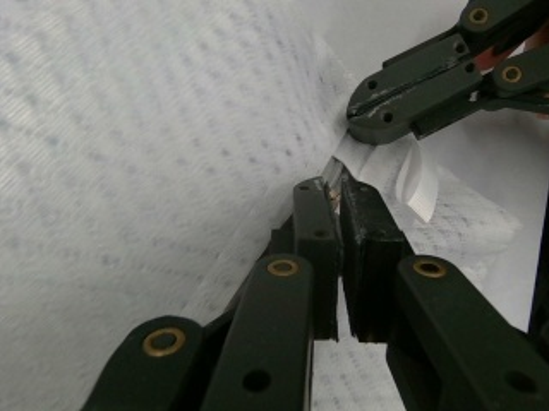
How far off is the spot at pixel (76, 165) from whoever took this picture? I need it in m.
=> Approximately 0.089 m
How far off is the spot at pixel (380, 271) from whoever took this picture? I need it in m.
=> Approximately 0.074 m
How far off is the spot at pixel (378, 346) from whoever took this picture? I need it in m.
=> Approximately 0.113 m
